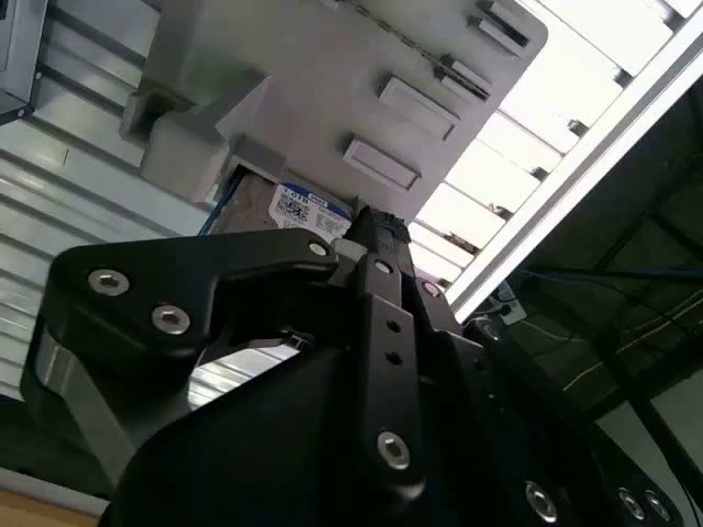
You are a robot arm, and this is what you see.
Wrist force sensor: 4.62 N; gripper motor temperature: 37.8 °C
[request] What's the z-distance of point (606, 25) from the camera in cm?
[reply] 27
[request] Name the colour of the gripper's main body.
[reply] Black
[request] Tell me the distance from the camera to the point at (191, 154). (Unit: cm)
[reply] 18
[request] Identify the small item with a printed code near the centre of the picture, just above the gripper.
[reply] It is a white label with a blue edge and a square barcode.
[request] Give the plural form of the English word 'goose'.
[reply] The plural of 'goose' is 'geese'.
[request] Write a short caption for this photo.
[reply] Robot gripper reaching toward a labelled part
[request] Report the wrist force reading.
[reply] The wrist force sensor reads 4.62 N.
